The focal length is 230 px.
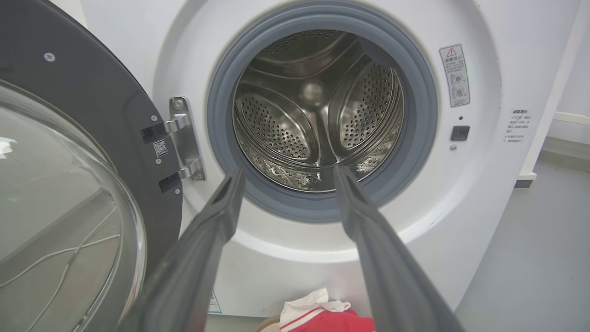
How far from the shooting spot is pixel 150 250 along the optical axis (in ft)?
1.007

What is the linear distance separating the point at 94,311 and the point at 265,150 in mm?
596

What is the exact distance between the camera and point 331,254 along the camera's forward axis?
443 mm

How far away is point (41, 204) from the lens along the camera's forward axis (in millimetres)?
211

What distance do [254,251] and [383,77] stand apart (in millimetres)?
596

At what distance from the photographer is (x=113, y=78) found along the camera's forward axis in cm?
24.4

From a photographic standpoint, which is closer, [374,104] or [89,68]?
[89,68]

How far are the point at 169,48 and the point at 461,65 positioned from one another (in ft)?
1.262

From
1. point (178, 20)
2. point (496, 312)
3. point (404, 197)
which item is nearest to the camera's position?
point (178, 20)

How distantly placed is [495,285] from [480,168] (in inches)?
20.39

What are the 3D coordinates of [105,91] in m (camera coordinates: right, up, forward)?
(-0.201, 0.075, 0.238)

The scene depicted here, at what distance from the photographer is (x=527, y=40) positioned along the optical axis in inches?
9.91

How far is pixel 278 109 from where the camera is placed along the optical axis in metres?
0.729

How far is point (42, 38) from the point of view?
18.6 cm

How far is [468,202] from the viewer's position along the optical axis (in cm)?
35.3

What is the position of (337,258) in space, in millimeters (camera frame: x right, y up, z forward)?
(85, -188, 436)

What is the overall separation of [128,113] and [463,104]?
1.422ft

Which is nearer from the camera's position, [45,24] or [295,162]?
[45,24]

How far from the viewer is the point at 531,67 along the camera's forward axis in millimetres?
263

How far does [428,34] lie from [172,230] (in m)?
0.444

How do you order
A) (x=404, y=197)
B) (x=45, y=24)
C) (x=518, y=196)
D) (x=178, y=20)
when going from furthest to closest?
(x=518, y=196) > (x=404, y=197) > (x=178, y=20) > (x=45, y=24)

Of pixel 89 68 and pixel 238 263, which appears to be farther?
pixel 238 263

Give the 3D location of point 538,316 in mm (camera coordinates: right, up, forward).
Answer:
(607, -382, 513)
